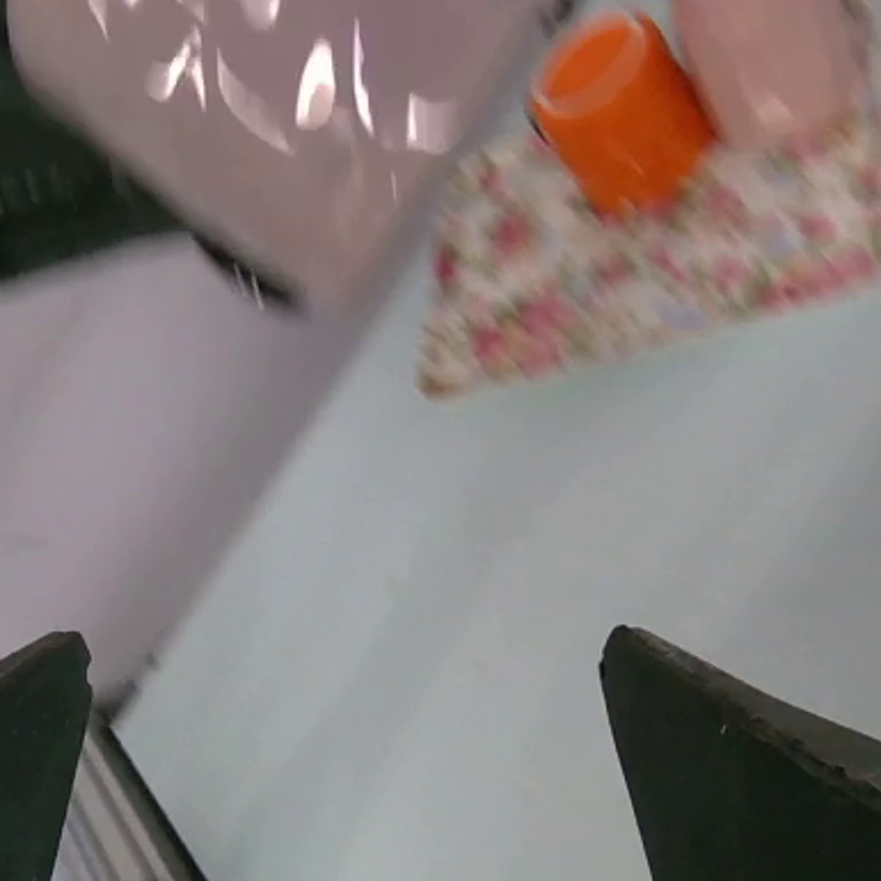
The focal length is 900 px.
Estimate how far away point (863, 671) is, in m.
0.40
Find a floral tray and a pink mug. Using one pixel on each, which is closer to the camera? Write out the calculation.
Floral tray: at (552, 284), depth ~ 59.9 cm
Pink mug: at (770, 56), depth ~ 47.0 cm
Depths: 47.0 < 59.9
Answer: pink mug
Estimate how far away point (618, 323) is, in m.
0.55
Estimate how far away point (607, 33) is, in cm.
52.7
